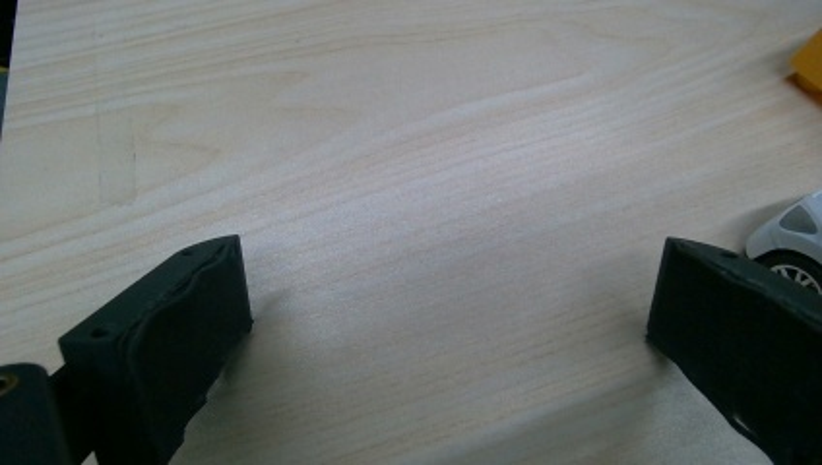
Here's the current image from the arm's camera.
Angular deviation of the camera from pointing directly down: 27°
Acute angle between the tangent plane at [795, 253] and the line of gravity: 12°
